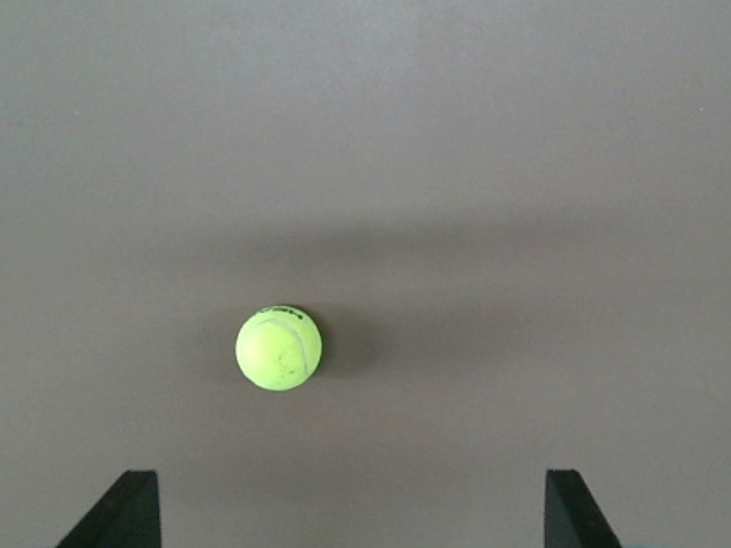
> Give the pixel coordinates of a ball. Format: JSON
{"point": [276, 350]}
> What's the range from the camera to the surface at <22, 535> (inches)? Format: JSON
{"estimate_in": 24.2}
